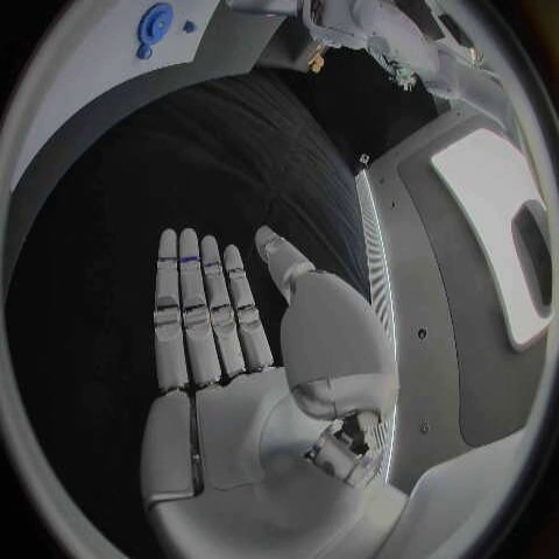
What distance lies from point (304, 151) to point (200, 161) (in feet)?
3.344

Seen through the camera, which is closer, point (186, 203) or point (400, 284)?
point (186, 203)

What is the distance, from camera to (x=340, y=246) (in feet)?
4.106

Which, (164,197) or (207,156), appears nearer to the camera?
(164,197)

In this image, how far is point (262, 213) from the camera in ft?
2.651

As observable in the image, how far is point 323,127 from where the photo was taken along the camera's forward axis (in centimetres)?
187.8

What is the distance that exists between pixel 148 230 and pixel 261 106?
127.2cm

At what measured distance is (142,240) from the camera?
42.2 centimetres

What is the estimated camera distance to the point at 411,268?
1140 millimetres

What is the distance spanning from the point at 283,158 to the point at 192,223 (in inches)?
32.11

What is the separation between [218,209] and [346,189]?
167.6 centimetres

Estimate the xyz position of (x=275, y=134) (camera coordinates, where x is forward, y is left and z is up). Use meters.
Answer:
(1.066, -0.003, 0.930)

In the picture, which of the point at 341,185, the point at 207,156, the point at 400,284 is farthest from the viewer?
the point at 341,185

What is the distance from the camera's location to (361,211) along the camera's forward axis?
187.1 centimetres

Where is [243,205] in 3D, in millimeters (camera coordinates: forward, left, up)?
(749, 156, 295)

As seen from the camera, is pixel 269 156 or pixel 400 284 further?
pixel 400 284

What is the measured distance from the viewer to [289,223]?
36.22 inches

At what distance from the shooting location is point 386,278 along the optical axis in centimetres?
133.8

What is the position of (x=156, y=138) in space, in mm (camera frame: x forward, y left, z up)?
(518, 576, 550)

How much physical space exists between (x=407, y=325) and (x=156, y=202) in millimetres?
1793

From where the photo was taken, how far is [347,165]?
2.048m

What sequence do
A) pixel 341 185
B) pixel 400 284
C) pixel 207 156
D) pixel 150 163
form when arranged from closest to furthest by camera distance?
pixel 150 163, pixel 207 156, pixel 400 284, pixel 341 185

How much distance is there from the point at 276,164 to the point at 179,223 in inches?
29.07
